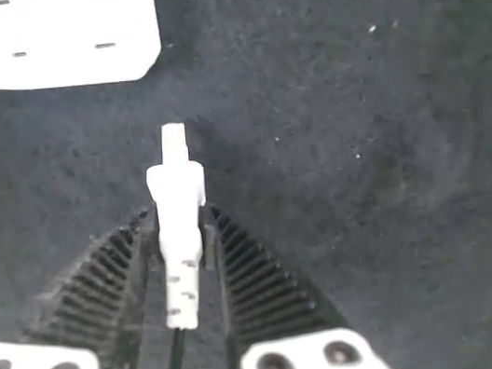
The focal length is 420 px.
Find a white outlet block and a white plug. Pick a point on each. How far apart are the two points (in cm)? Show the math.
White outlet block: at (40, 26), depth ≈ 9.8 cm
White plug: at (175, 188), depth ≈ 11.7 cm
Gap in the image plane ≈ 4.9 cm
Depth gap = 11.7 - 9.8 = 1.9 cm
Total distance = √(gap in the image plane² + depth gap²) = √(4.9² + 1.9²) = 5.3 cm
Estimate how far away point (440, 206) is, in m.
0.136
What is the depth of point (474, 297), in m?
0.155
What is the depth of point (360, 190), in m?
0.134
